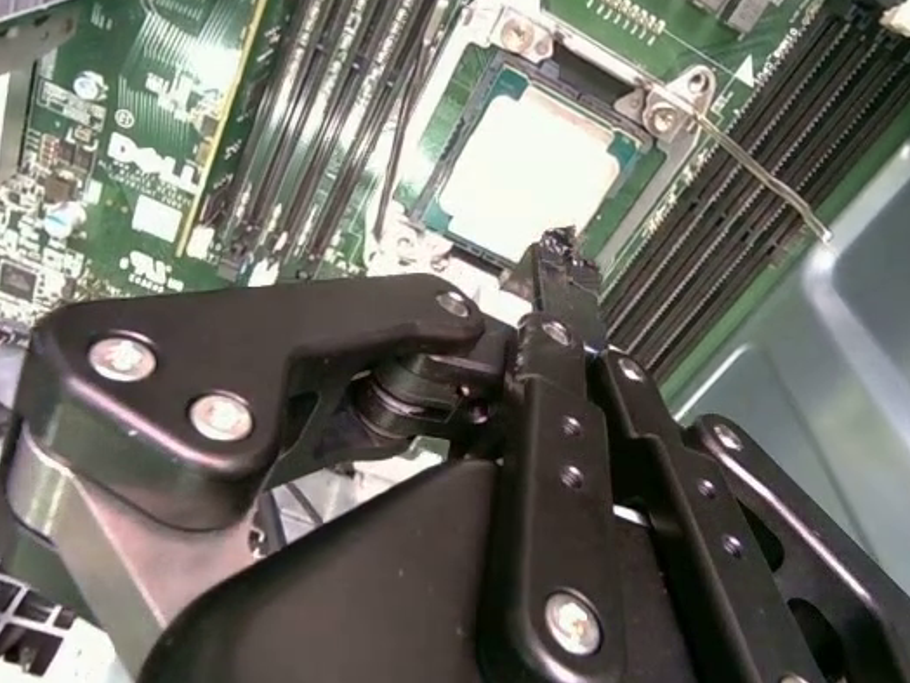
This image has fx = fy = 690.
The camera is separated from the cpu by twenty centimetres.
The cpu measures four centimetres across.
